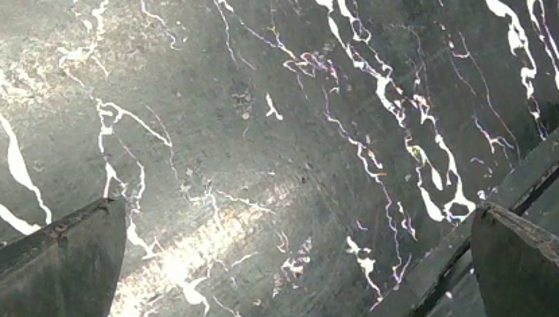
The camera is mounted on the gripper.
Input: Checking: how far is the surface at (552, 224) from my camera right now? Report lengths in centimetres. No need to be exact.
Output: Somewhere near 44 cm.
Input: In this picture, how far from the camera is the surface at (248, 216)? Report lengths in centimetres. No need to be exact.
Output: 31 cm from the camera.
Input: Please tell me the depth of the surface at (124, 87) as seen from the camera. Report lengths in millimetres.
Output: Close to 287 mm.
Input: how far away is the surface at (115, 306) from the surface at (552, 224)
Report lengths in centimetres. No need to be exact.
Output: It comes to 33 cm.
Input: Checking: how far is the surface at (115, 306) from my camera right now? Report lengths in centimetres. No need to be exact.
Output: The surface at (115, 306) sits about 27 cm away.
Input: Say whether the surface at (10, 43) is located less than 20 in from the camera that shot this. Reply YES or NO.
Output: YES
